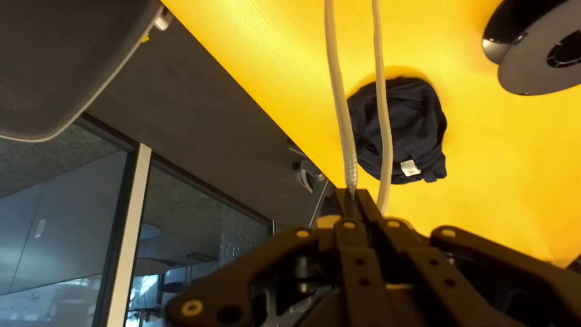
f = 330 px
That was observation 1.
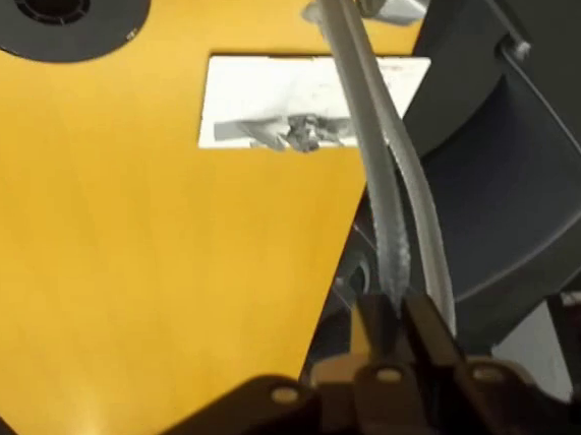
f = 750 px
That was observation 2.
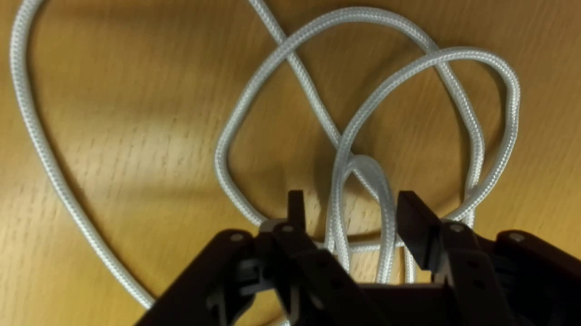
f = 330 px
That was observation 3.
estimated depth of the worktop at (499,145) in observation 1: 81 centimeters.
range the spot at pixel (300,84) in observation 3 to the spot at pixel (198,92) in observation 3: 5 centimeters.
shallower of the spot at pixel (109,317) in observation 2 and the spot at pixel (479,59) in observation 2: The spot at pixel (109,317) in observation 2.
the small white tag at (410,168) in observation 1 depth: 67 centimeters.
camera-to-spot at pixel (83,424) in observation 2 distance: 241 centimeters.
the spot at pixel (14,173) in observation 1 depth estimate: 243 centimeters.
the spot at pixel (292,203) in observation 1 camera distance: 353 centimeters.
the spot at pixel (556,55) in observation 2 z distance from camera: 263 centimeters.
